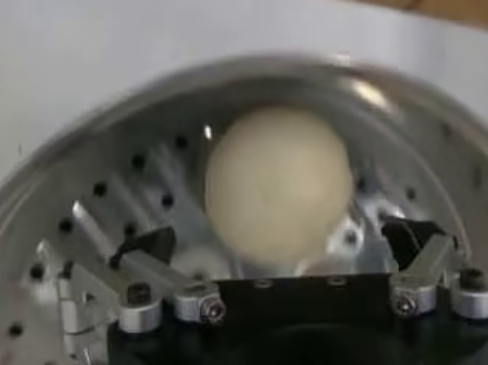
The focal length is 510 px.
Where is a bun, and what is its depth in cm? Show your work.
Pixel: (279, 176)
Edges: (236, 253), (317, 117)
Size in the image = sqrt((317 - 236)^2 + (253 - 117)^2) = 158 px
True size ≈ 7.5 cm
Distance from the camera = focal length * true size / size in the image = 510 * 7.5 / 158 = 24.2 cm
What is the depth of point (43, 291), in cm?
23.7
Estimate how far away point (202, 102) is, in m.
0.25
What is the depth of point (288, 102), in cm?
25.9
